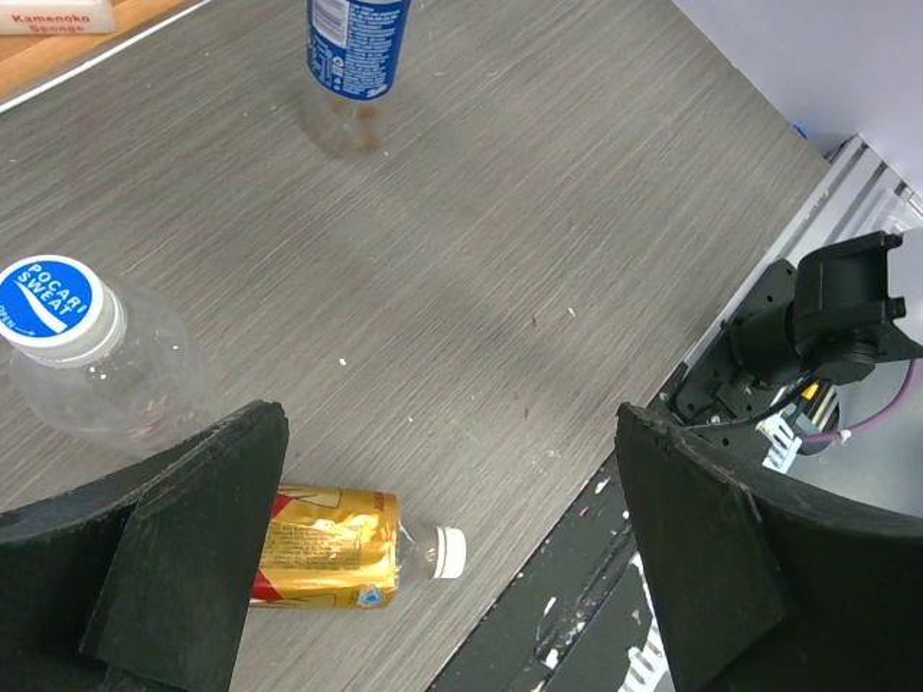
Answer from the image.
Which side of the white cap located at <62, 316>, right or left in the camera view, faces away from the bottle located at <354, 35>?
Left.
From the camera's view, does the bottle located at <354, 35> add to the count of things on the gripper's right side?
No.
Of the bottle located at <354, 35> and the white cap located at <62, 316>, is the white cap located at <62, 316> the one that isn't nearer the camera?
No.
To slide the white cap located at <62, 316> toward the centre of the photo, which side of it should you push on, right or left?
Left.
